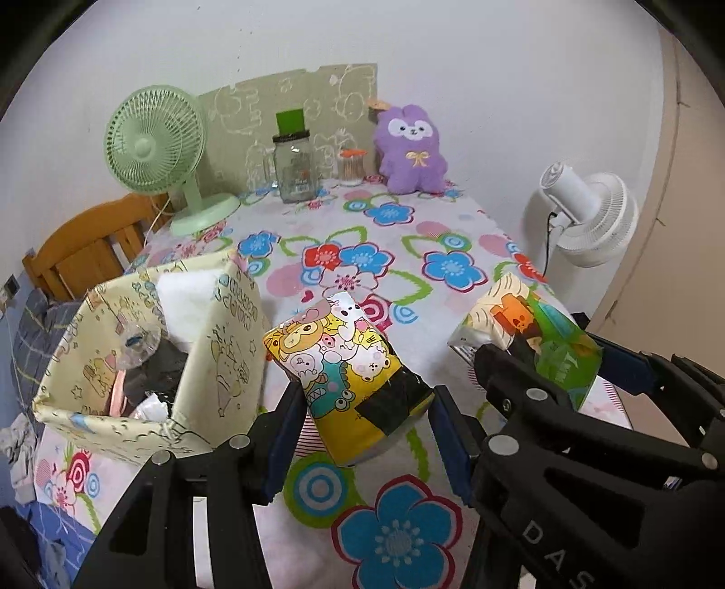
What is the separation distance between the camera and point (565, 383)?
0.097 m

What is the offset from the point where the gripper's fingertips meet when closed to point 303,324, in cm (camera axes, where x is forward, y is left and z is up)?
(0.1, 2.9, 3.1)

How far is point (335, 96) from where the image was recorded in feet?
1.543

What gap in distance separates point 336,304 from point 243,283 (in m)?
0.103

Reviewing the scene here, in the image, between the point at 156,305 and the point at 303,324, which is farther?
the point at 156,305

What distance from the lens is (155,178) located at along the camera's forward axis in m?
0.344

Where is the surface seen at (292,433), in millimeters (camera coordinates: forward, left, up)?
(90, 26, -41)

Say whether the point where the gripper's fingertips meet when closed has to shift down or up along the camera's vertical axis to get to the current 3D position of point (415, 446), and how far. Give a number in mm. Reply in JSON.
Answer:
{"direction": "down", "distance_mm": 60}

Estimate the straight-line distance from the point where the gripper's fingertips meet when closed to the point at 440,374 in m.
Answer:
0.118

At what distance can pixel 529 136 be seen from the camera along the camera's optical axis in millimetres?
537

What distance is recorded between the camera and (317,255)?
1.194 ft

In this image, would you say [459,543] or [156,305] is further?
[156,305]

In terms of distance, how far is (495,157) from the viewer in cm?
58.8

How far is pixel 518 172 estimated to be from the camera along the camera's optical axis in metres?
0.616

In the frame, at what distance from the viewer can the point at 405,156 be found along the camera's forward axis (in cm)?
47.0

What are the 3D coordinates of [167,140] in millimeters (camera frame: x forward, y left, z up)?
(302, 327, 291)

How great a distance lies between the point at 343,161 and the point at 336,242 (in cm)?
25.1

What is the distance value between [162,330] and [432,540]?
30.3 cm

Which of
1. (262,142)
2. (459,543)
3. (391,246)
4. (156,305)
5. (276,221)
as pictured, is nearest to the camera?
(459,543)

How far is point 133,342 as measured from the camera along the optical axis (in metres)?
0.156

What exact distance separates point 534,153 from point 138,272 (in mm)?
881

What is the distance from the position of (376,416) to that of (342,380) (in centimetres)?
2.1

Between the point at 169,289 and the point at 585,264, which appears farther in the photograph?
the point at 585,264

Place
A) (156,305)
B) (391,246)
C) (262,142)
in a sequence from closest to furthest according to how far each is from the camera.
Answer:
1. (156,305)
2. (391,246)
3. (262,142)

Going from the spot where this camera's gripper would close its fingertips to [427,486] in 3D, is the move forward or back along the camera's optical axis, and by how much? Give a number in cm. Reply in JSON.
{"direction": "forward", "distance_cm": 3.3}

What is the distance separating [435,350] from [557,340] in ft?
0.459

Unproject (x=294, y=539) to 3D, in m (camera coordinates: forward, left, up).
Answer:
(0.138, 0.048, -0.149)
